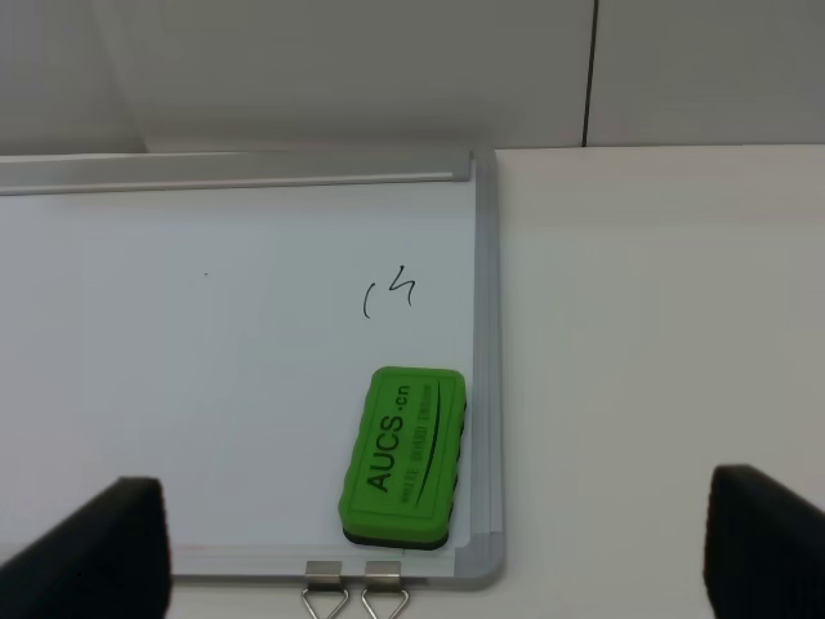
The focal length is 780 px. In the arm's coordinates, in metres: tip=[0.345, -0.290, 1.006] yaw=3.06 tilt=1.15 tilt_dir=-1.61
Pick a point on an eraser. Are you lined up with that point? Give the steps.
Eraser: at (404, 457)
Where the gripper would land, going straight down: below the image
Error right in the image ≈ -0.025 m
Error up in the image ≈ 0.170 m
Image right, in the arm's axes = (cos(yaw), sin(yaw)) = (cos(3.06), sin(3.06)) = (-0.997, 0.082)
Image up, in the arm's axes = (-sin(yaw), cos(yaw)) = (-0.082, -0.997)
Move = error right × image right + error up × image up = -0.025 × (-0.997, 0.082) + 0.170 × (-0.082, -0.997) = (0.011, -0.172) m
Target = tip + move = (0.345, -0.290) + (0.011, -0.172) = (0.356, -0.462) m
Length of the move = √(0.011² + (-0.172)²) = 0.172 m
Lined up (within 0.02 m)? 0.172 ≥ 0.02, so no
